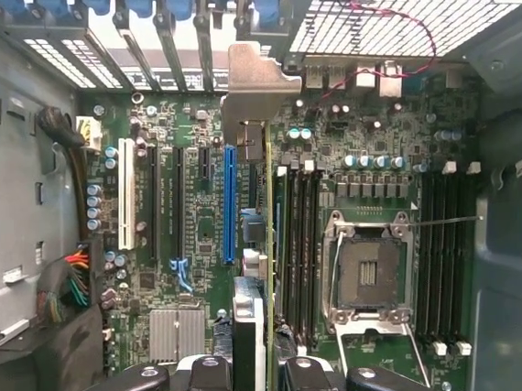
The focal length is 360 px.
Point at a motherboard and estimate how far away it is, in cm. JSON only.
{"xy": [373, 171], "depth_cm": 29.6}
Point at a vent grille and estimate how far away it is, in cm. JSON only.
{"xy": [334, 27], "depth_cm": 21.6}
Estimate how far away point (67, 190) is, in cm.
27.3
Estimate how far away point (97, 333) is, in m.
0.262
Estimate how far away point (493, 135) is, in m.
0.279
